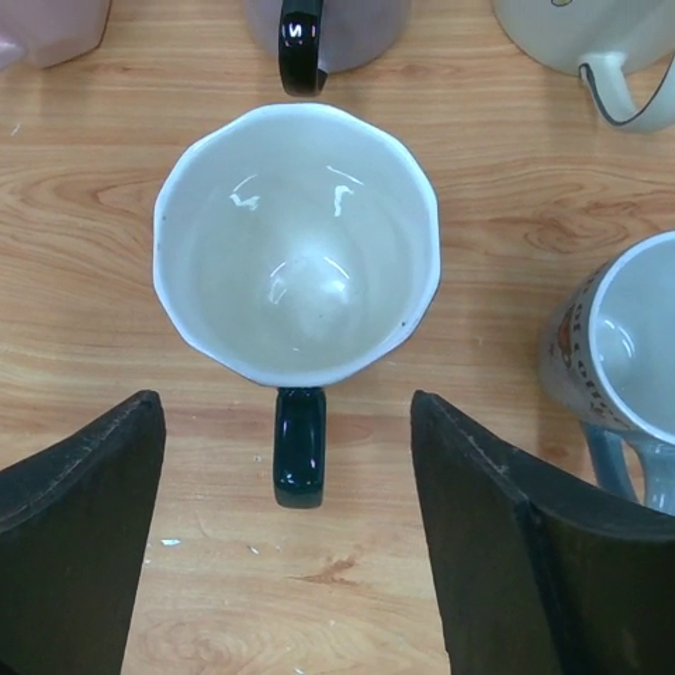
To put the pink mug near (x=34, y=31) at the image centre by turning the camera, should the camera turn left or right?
left

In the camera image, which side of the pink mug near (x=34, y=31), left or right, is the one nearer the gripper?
right

